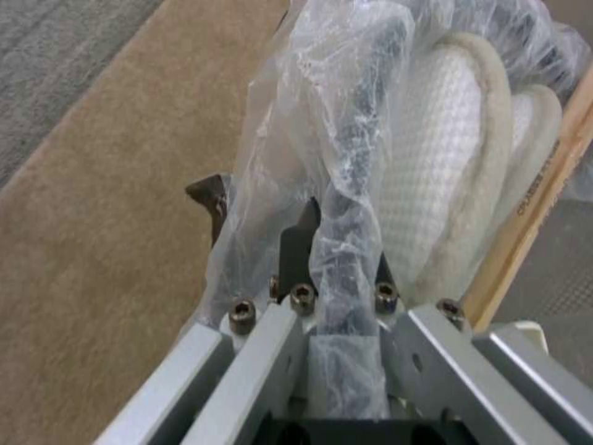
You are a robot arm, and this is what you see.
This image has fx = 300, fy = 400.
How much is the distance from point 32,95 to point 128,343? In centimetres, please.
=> 27.6cm.
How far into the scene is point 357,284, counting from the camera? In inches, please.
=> 3.9in.
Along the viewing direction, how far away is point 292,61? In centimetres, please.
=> 13.5cm.
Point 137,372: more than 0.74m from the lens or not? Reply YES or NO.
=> NO.
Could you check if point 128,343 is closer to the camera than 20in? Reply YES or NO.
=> YES.
